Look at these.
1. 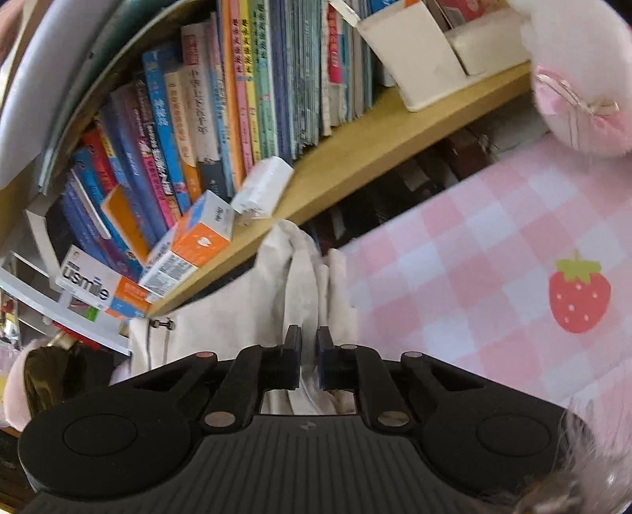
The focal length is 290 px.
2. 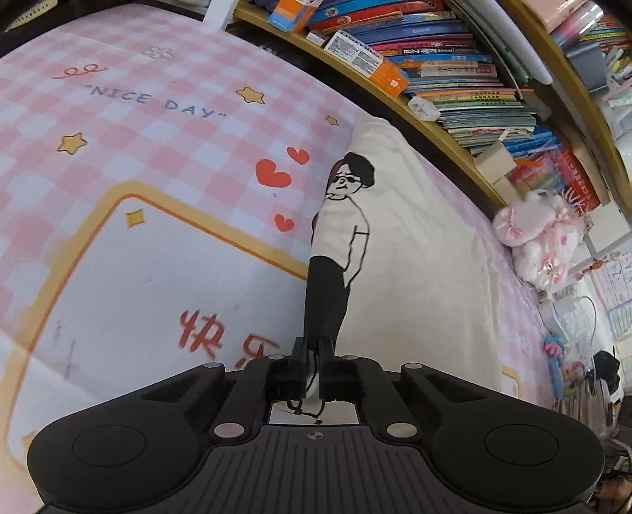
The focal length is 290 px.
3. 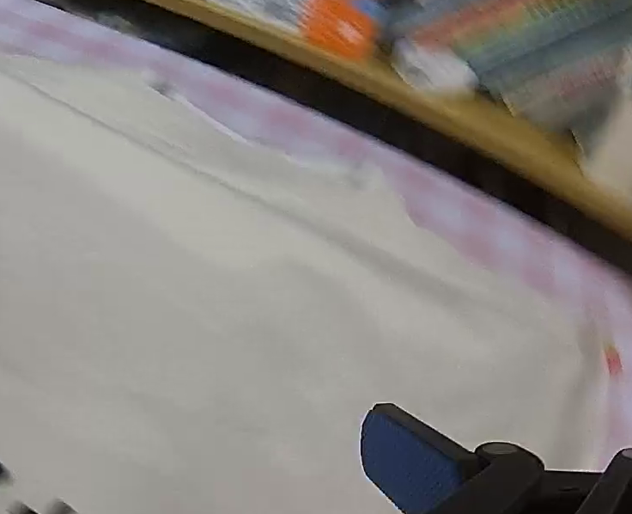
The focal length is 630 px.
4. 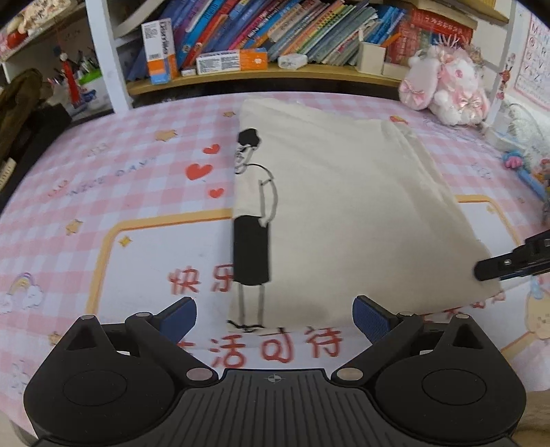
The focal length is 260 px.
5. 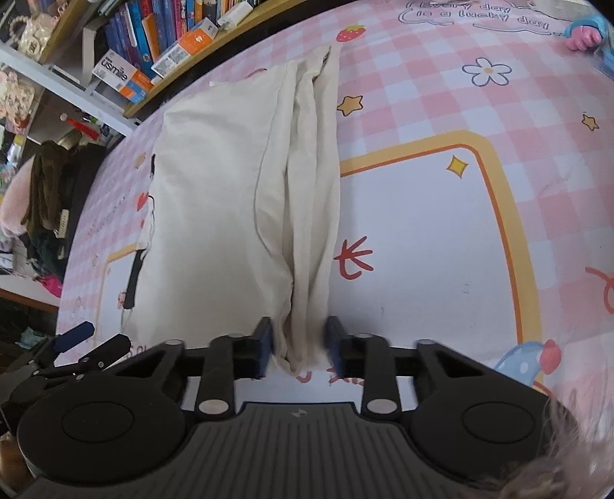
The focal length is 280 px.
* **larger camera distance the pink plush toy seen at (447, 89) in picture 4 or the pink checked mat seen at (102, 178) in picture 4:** the pink plush toy
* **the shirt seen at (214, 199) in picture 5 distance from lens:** 24.1 cm
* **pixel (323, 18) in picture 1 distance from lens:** 16.8 cm
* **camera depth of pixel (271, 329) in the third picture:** 31.8 cm
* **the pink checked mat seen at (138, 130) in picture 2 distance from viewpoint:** 19.1 cm
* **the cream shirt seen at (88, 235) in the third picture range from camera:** 31.8 cm
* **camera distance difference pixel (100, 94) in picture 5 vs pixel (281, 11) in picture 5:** 16.7 cm
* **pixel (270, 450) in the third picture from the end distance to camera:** 26.6 cm
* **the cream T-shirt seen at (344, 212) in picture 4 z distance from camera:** 24.2 cm
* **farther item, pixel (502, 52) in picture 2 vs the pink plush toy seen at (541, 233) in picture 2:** the pink plush toy seen at (541, 233) in picture 2
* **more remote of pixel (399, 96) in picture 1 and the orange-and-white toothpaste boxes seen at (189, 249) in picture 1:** the orange-and-white toothpaste boxes seen at (189, 249) in picture 1
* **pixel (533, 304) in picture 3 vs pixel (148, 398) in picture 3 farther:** pixel (533, 304) in picture 3
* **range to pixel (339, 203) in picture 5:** 18.4 cm
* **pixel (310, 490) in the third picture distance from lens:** 25.8 cm
